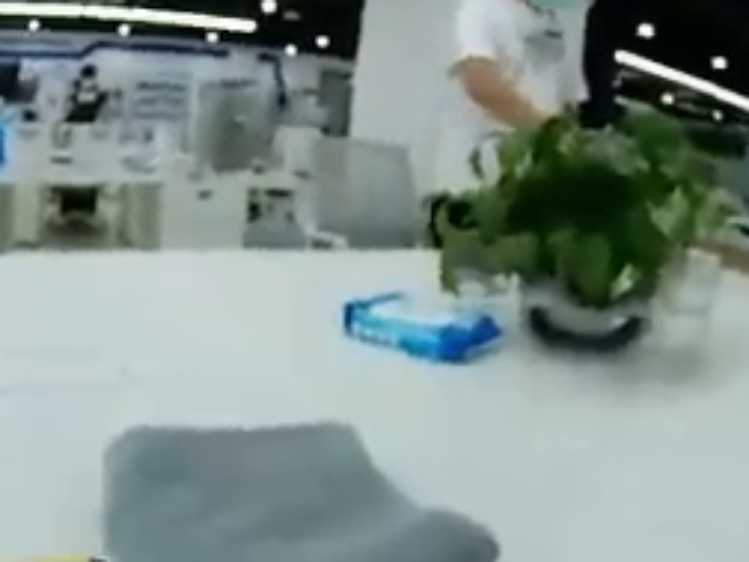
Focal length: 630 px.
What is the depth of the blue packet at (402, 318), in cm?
76.8
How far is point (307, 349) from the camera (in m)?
0.680
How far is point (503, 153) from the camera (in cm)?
81.4
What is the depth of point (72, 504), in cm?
32.5
